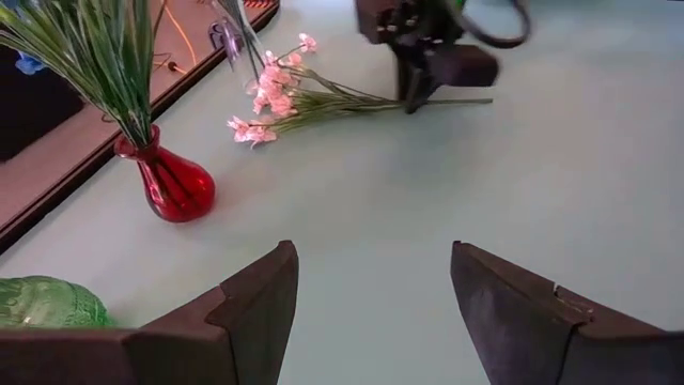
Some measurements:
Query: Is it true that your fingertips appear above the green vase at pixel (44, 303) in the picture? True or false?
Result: true
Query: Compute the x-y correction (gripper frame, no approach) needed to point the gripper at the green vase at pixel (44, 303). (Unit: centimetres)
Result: 23 cm left and 10 cm down
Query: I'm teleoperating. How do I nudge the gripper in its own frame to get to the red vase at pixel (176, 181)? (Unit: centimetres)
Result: 18 cm left, 5 cm down and 23 cm forward
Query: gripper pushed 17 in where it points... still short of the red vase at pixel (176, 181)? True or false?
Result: false
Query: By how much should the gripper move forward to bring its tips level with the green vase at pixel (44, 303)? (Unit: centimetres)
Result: approximately 11 cm
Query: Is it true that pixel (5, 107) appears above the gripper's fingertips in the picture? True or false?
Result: true
